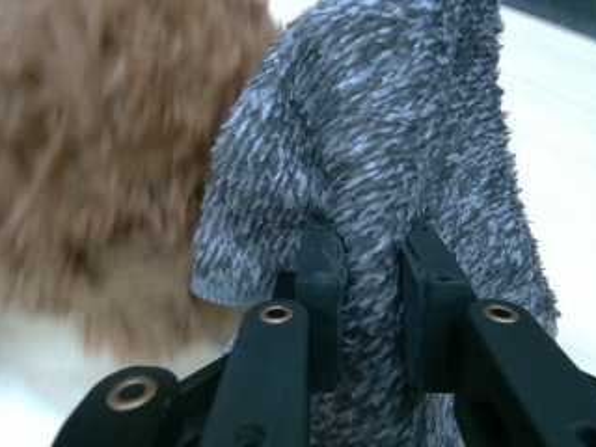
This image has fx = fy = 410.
Operator: which one closer to camera, the point at 451,231 or the grey knitted cloth @ 382,140? Answer in JSON.
Robot: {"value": "grey knitted cloth @ 382,140"}
Operator: Given 4 centimeters, is the point at 405,148 nearer the camera than that? Answer in JSON.
Robot: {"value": false}
Operator: distance camera the point at 189,399
Use cm. Answer in JSON.
Robot: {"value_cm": 6.6}
Operator: How far does the camera sit from the point at 347,131? Use cm. Answer in JSON.
Robot: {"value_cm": 9.5}
Operator: Seen from the camera, which is farther off, the point at 66,323 or the point at 548,239? Answer in JSON.
Robot: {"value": "point at 548,239"}
Operator: The point at 578,151 is how far from the camera? Use cm. Answer in JSON.
Robot: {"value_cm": 24.8}
Operator: Distance, the point at 548,239 to the grey knitted cloth @ 382,140? Use cm. Answer in JSON.
Robot: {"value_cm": 17.6}
Operator: distance the point at 66,323 and the point at 347,131
Use cm. Answer in JSON.
Robot: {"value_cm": 15.8}
